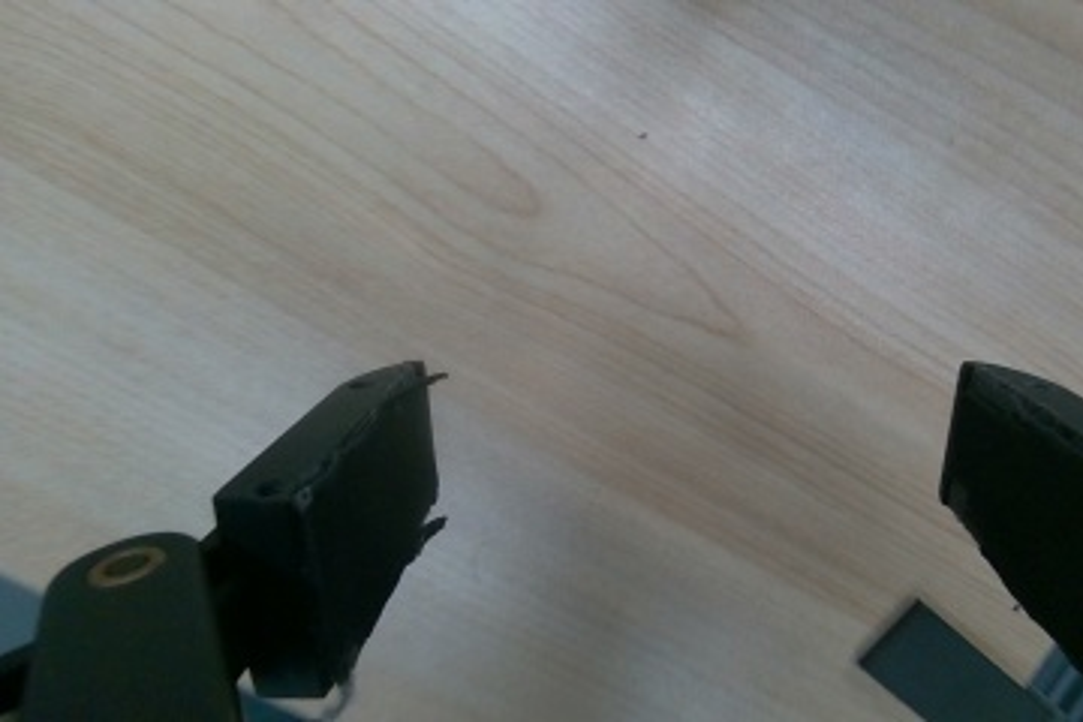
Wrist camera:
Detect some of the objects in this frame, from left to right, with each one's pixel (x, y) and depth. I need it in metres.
black plastic part: [127, 633]; 0.063 m
black plastic part: [919, 657]; 0.152 m

